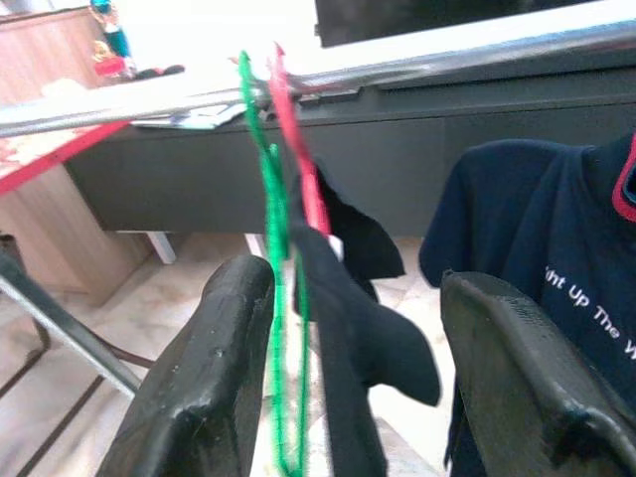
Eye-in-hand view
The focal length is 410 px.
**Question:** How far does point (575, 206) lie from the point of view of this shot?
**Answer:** About 0.315 metres.

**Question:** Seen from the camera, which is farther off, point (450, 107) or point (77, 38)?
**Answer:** Point (77, 38).

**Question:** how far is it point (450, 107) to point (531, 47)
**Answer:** About 0.709 metres.

